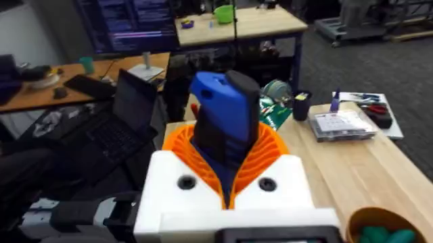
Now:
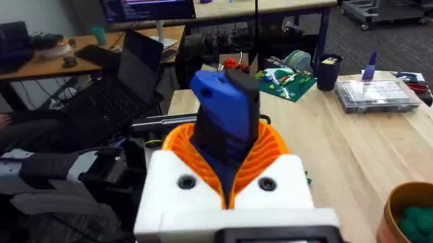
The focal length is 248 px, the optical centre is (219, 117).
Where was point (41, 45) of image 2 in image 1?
[30, 77]
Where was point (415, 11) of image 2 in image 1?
[378, 29]
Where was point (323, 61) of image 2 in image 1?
[296, 97]
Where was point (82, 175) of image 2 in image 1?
[105, 221]
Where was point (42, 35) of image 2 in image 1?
[30, 67]
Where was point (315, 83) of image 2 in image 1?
[291, 114]
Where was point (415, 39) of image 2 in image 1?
[380, 55]
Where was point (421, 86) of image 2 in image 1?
[382, 107]
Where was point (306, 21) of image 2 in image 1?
[282, 39]
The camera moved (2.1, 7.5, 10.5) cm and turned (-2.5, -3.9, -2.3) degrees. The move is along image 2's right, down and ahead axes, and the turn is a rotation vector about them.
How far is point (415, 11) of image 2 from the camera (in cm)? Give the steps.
Same point in image 1: (378, 29)
Lens distortion: small
Without the rotation = (378, 29) rotated by (2.5, 3.9, 2.3) degrees = (410, 19)
Parallax in y = 19 − 11 = 8 px, too small to triangulate
Estimated depth ≈ 347.9 cm
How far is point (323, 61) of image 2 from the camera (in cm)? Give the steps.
Same point in image 1: (296, 97)
Lens distortion: small
Without the rotation = (296, 97) rotated by (2.5, 3.9, 2.3) degrees = (316, 89)
Parallax in y = 89 − 61 = 28 px
Pixels from centre = 89 − 117 = -28 px
Depth = (focal length × move down − pixels from centre × move ahead) / parallax = (248 × 7.5 − (-28) × 10.5) / 28 = (1860 − (-294)) / 28 = 2154 / 28 = 76.9 cm
